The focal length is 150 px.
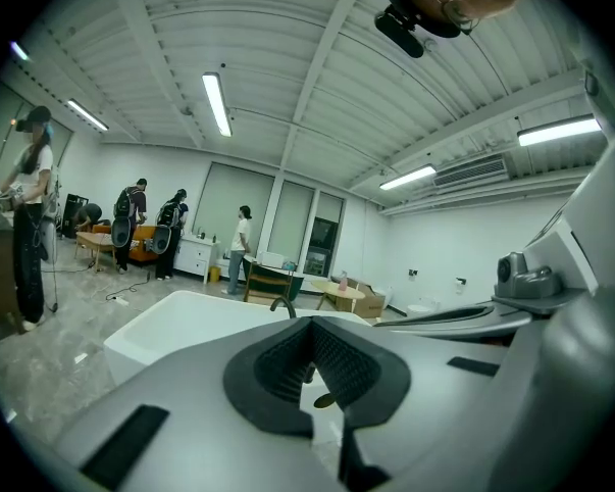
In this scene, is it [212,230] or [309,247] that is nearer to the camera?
[212,230]

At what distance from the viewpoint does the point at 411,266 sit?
3.098 m

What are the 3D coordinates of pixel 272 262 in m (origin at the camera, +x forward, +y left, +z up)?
(2.273, 0.522, -0.254)

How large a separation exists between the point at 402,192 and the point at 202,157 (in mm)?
4519

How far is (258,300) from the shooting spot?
216.2 centimetres

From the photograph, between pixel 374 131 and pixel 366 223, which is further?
pixel 366 223

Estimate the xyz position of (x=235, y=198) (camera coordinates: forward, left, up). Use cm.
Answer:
(302.8, 154.5, 101.4)

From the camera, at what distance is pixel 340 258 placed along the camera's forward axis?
12.053 ft

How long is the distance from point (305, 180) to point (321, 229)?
4.035ft

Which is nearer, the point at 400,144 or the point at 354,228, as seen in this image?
the point at 400,144

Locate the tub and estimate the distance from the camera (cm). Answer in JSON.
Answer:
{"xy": [172, 329], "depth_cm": 66.5}

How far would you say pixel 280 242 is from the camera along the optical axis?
3391 millimetres

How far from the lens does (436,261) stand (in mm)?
2572

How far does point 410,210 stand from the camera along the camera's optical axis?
10.829ft

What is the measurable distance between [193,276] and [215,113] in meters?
2.738

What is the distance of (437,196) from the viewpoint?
232.2 centimetres

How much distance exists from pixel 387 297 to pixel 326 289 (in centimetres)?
258.3

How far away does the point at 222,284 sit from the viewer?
266.0cm
